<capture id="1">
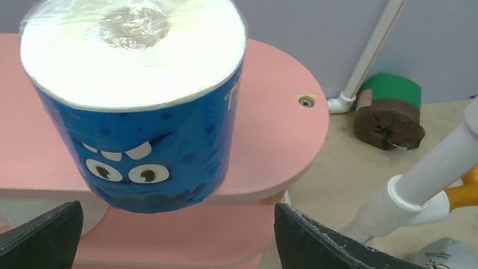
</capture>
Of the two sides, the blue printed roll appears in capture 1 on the left.
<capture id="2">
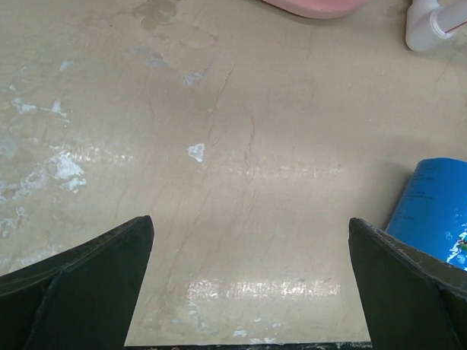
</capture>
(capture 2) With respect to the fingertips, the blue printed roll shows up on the right side of the frame.
